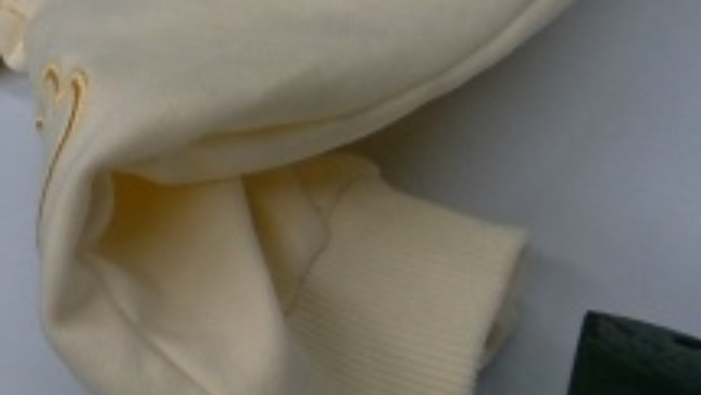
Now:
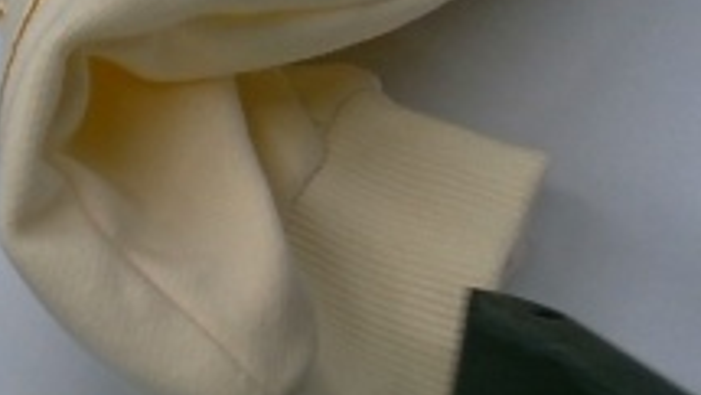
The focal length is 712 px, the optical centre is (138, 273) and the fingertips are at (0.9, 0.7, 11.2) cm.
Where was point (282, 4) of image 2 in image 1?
[273, 121]
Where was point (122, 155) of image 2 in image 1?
[144, 249]
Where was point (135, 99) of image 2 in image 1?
[154, 201]
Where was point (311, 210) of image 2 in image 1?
[316, 287]
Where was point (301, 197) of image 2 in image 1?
[307, 275]
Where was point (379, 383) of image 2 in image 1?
out of view
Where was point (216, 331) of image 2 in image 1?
out of view
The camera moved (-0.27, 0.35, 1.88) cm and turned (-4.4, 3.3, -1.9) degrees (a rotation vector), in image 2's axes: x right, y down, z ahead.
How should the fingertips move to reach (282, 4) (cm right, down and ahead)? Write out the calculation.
Same point in image 1: (273, 121)
Lens distortion: small
Corrected for the turn = (273, 121) rotated by (4.4, -3.3, 1.9) degrees = (239, 68)
Parallax in y = 68 - 4 = 64 px
Pixels from centre = 68 - 273 = -205 px
Depth = (focal length * move down - pixels from centre * move ahead) / parallax = (712 * 0.35 - (-205) * 1.88) / 64 = (249.2 - (-385.4)) / 64 = 634.6 / 64 = 9.9 cm
Right of the camera = (x - centre x) * depth / focal length = (282 - 138) * 9.9 / 712 = 2.0 cm
Down from the camera = (y - centre y) * depth / focal length = (4 - 273) * 9.9 / 712 = -3.7 cm
Offset = (right, down, depth) - fingertips = (2.0, -3.7, 9.9) - (0.9, 0.7, 11.2) = (1.1, -4.4, -1.3) cm
If I closed now, would that point be between the fingertips? no
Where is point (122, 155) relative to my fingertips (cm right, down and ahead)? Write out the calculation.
Same point in image 1: (144, 249)
Lens distortion: small
Corrected for the turn = (144, 249) rotated by (4.4, -3.3, 1.9) degrees = (105, 193)
Parallax in y = 193 - 155 = 38 px
Pixels from centre = 193 - 273 = -80 px
Depth = (focal length * move down - pixels from centre * move ahead) / parallax = (712 * 0.35 - (-80) * 1.88) / 38 = (249.2 - (-150.4)) / 38 = 399.6 / 38 = 10.5 cm
Right of the camera = (x - centre x) * depth / focal length = (122 - 138) * 10.5 / 712 = -0.2 cm
Down from the camera = (y - centre y) * depth / focal length = (155 - 273) * 10.5 / 712 = -1.7 cm
Offset = (right, down, depth) - fingertips = (-0.2, -1.7, 10.5) - (0.9, 0.7, 11.2) = (-1.1, -2.4, -0.7) cm
If I closed now, would that point be between the fingertips? no
